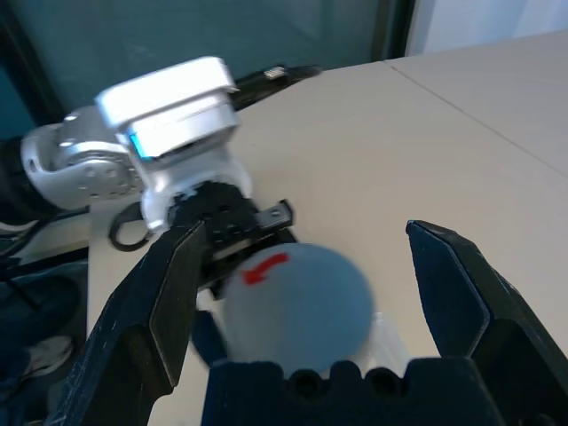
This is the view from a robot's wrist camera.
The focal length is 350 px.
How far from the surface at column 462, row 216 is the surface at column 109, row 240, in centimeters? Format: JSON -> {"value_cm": 39.2}
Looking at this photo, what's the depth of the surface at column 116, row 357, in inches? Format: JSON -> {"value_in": 2.9}
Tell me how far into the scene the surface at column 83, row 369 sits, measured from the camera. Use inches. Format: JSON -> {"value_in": 2.7}
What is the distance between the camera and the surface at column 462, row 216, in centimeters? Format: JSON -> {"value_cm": 38.7}
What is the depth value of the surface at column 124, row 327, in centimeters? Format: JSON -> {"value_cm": 7.7}
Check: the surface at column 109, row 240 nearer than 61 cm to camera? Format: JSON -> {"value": true}
